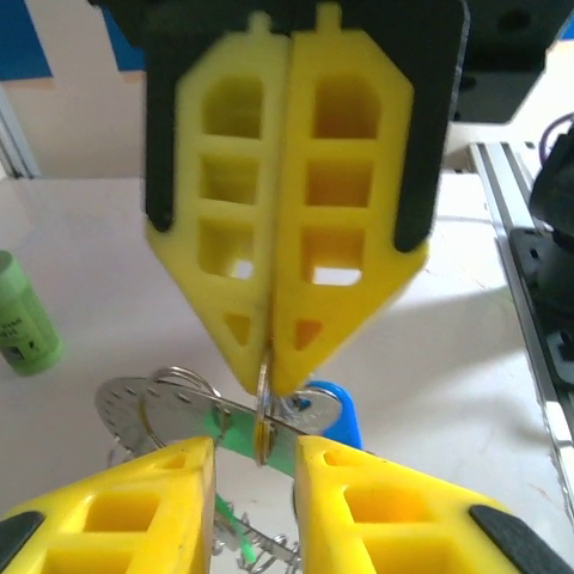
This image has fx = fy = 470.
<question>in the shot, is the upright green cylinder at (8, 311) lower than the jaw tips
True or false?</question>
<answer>false</answer>
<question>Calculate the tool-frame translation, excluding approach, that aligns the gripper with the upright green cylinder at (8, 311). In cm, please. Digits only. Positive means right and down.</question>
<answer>(-19.6, 11.0)</answer>
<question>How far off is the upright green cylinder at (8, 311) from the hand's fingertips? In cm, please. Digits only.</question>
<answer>34.4</answer>
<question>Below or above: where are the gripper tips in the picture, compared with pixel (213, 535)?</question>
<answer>above</answer>
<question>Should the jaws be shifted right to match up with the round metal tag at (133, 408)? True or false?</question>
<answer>false</answer>
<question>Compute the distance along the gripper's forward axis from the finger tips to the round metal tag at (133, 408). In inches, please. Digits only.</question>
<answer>0.7</answer>
